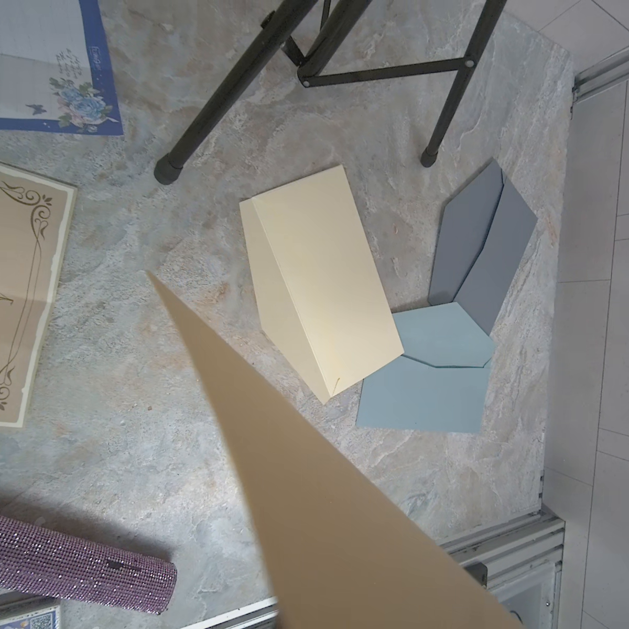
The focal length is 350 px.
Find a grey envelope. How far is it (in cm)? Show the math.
Location: (489, 221)
Opposite edges: (454, 301), (506, 178)
Span in the image = sqrt((506 - 454)^2 + (301 - 178)^2) = 134 px
Physical span ≈ 19.2 cm
Depth = focal length * physical span / span in the image = 350 * 19.2 / 134 = 50.1 cm
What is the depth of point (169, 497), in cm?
33.6
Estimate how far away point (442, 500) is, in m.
0.51
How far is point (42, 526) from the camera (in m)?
0.29
